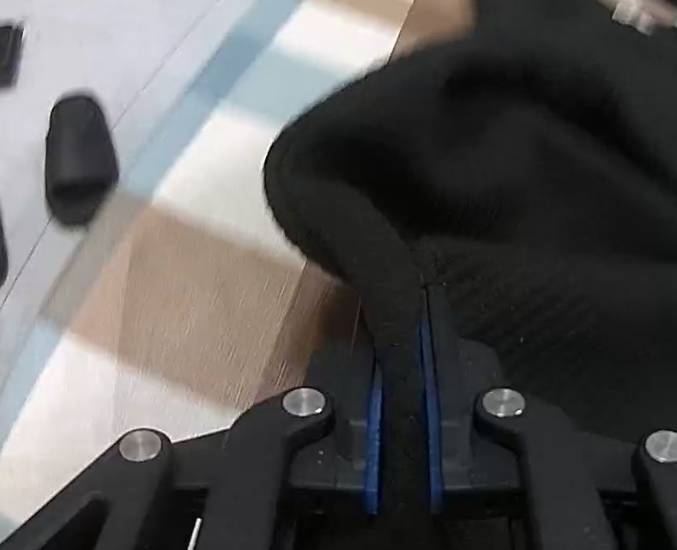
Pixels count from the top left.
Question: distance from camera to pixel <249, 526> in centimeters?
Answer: 6.3 centimetres.

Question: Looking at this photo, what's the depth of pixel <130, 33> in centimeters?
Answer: 115.1 centimetres.

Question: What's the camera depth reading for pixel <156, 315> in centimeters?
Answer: 19.9 centimetres.

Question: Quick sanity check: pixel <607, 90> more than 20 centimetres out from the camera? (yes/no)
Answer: Yes.

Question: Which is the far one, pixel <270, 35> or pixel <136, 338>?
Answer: Pixel <270, 35>.

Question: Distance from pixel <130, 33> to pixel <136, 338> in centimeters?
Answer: 121.6 centimetres.

